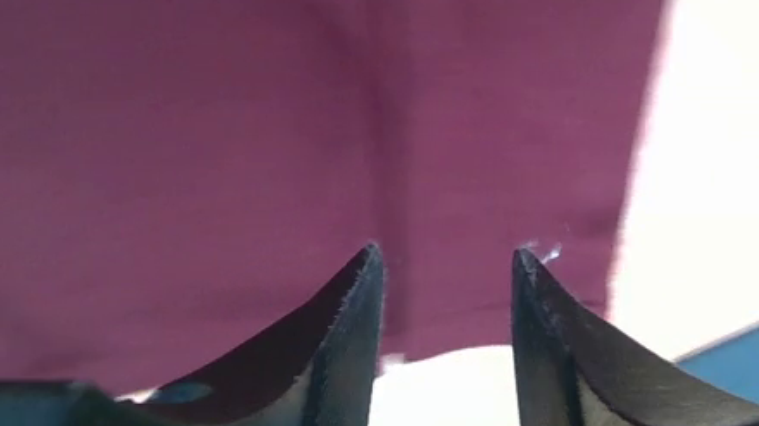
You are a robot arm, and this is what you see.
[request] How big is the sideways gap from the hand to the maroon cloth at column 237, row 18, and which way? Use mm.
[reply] 54 mm to the left
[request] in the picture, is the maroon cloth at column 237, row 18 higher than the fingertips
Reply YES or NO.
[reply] YES
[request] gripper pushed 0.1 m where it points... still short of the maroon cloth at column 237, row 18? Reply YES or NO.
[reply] NO
